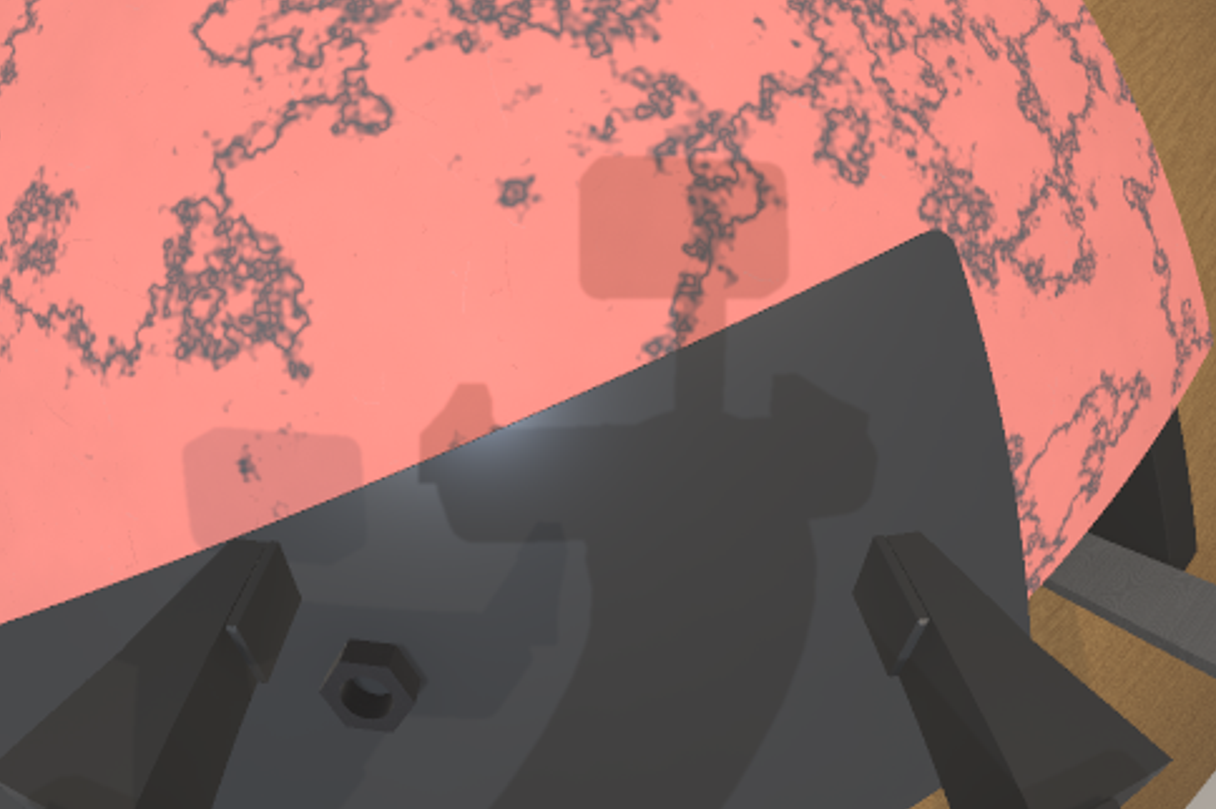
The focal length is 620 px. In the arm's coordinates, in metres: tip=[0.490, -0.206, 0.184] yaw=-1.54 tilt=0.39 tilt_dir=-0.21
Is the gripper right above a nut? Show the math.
Nut: at (365, 702)
Where the gripper would land: (539, 421)
Offset right in the picture ~ -0.071 m
Offset up in the picture ~ -0.112 m
Picture right, in the arm's axes = (cos(yaw), sin(yaw)) = (cos(-1.54), sin(-1.54)) = (0.031, -1.000)
Picture up, in the arm's axes = (-sin(yaw), cos(yaw)) = (1.000, 0.031)
Move = offset right * picture right + offset up * picture up = -0.071 * (0.031, -1.000) + (-0.112) * (1.000, 0.031) = (-0.114, 0.068) m
New position = tip + move = (0.490, -0.206) + (-0.114, 0.068) = (0.376, -0.138) m
Length of the move = sqrt((-0.114)**2 + 0.068**2) = 0.133 m
Lined up (within 0.02 m)? 0.133 >= 0.02, so no
